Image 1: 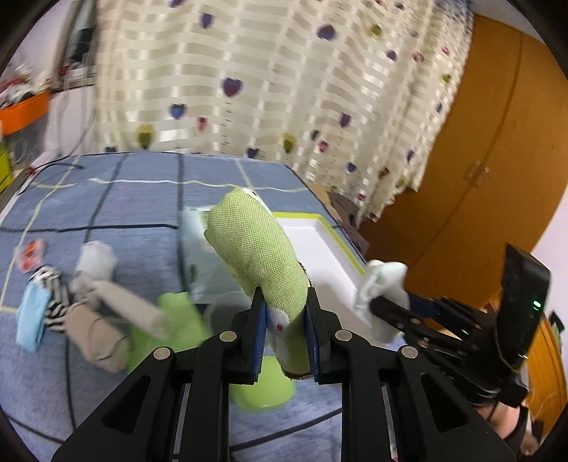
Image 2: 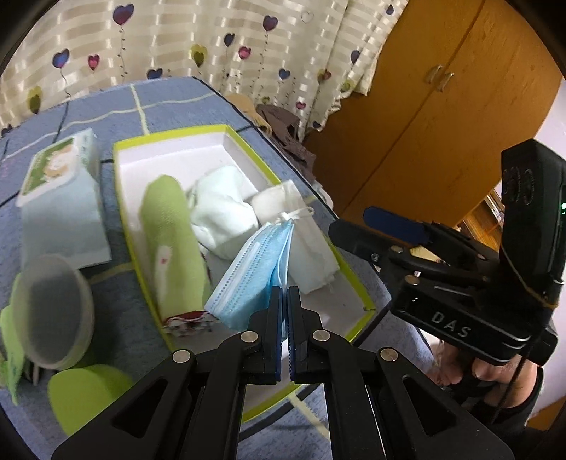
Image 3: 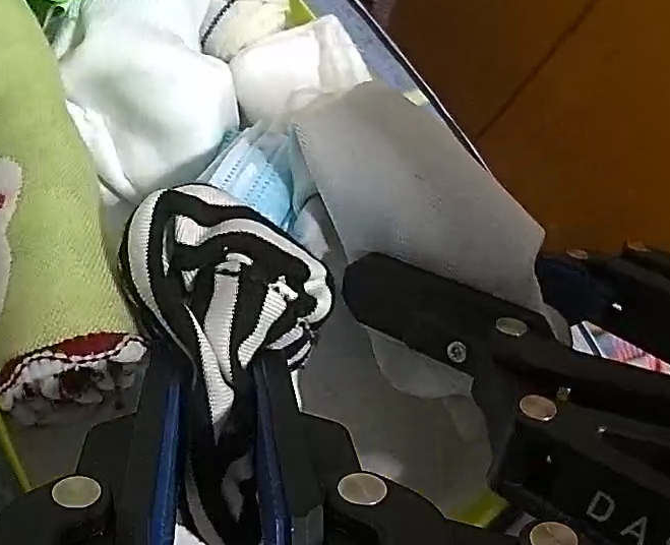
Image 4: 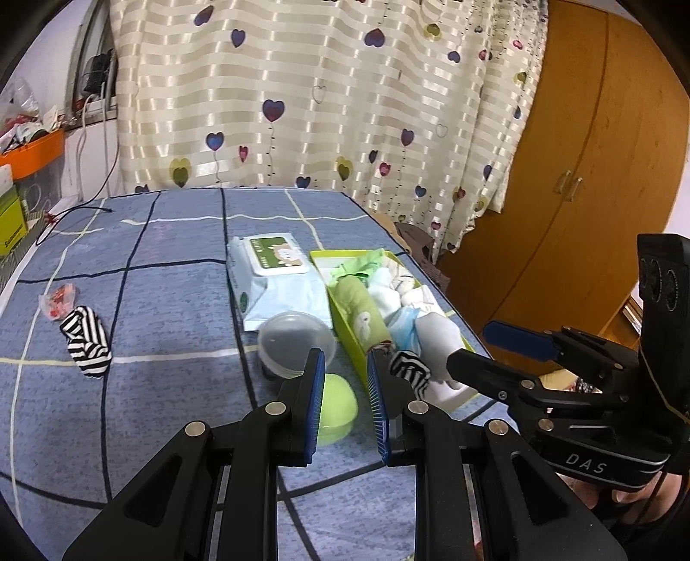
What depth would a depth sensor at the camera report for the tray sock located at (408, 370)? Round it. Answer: 26 centimeters
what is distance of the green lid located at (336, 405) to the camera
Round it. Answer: 19 centimeters
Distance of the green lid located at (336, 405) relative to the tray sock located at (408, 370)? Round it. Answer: 10 centimeters
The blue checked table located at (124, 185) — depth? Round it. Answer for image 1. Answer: 35 centimeters
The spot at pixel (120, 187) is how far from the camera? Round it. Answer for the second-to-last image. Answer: 16 centimeters
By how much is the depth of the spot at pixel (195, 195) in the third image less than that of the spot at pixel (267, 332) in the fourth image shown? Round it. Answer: 11 centimeters
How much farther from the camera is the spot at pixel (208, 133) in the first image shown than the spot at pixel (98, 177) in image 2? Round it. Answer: 43 centimeters
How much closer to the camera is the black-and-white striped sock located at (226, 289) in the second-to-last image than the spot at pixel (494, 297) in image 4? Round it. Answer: 88 centimeters
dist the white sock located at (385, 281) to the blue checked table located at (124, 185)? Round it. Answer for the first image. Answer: 48 centimeters
